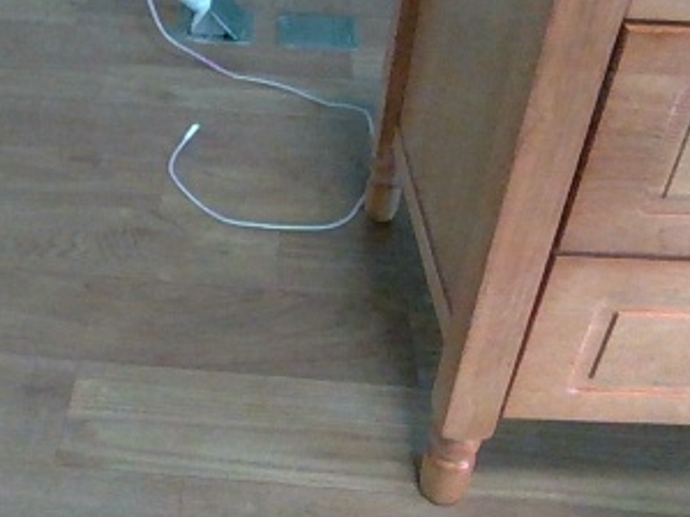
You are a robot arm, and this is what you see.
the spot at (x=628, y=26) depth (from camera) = 48 cm
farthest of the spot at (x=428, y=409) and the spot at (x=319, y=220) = The spot at (x=319, y=220)
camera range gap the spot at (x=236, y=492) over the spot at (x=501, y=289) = 15 cm
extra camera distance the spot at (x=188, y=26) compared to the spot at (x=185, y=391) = 55 cm
